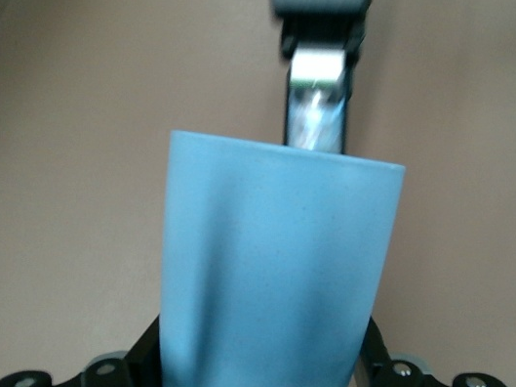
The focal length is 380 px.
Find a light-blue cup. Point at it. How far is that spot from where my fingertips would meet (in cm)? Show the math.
Where the fingertips would meet: pixel (266, 325), depth ≈ 16.4 cm
Light-blue cup: pixel (277, 234), depth ≈ 10.8 cm
Ahead = object depth - fingertip depth = 10.8 - 16.4 = -5.6 cm
Right of the fingertips ≈ 0.7 cm
Down from the fingertips ≈ -4.7 cm
Straight-line distance = √(ahead² + right² + down²) = √((-5.6)² + 0.7² + (-4.7)²) = 7.3 cm
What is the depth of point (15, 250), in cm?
44.0
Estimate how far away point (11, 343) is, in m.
0.417
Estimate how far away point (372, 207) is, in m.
0.113
